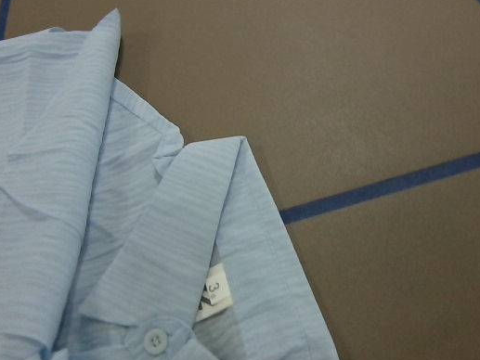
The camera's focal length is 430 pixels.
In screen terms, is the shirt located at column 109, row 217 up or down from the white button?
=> up
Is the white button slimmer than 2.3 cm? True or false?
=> true
